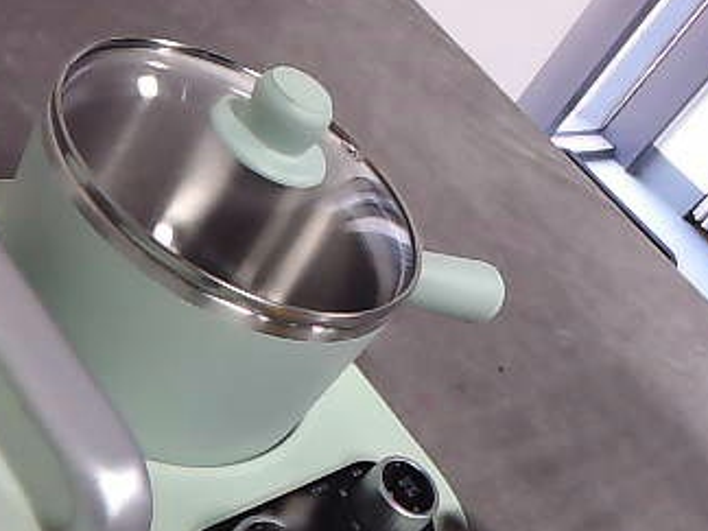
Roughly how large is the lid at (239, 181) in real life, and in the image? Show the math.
Real size ~ 15.2 cm
Edges: (79, 55), (393, 303)
Size in pixels = sqrt((393 - 79)**2 + (303 - 55)**2) = 400 px
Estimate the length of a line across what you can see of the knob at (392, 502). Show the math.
Real size ~ 3.8 cm
Edges: (352, 514), (436, 490)
Size in pixels = sqrt((436 - 352)**2 + (514 - 490)**2) = 87 px
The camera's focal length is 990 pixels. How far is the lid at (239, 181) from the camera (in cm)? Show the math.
Depth = focal length * real size / size in pixels = 990 * 15.2 / 400 = 37.6 cm
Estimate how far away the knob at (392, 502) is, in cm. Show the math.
Depth = focal length * real size / size in pixels = 990 * 3.8 / 87 = 43.2 cm
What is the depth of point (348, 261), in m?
0.391
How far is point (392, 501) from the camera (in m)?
0.410
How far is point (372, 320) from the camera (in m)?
0.370
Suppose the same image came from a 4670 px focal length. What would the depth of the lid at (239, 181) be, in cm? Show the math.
Depth = focal length * real size / size in pixels = 4670 * 15.2 / 400 = 177.5 cm
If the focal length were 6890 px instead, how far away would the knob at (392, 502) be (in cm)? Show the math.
Depth = focal length * real size / size in pixels = 6890 * 3.8 / 87 = 300.9 cm
